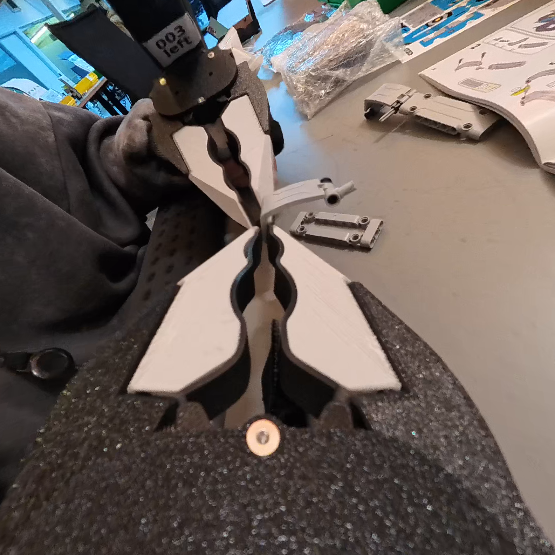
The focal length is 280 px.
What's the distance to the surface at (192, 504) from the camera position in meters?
Around 0.046 metres
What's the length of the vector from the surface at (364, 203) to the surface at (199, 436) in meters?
Around 0.213 metres
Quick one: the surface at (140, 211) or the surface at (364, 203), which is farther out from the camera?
The surface at (140, 211)
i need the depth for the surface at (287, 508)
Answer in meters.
Around 0.046 metres
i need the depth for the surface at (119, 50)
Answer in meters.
Around 1.052 metres
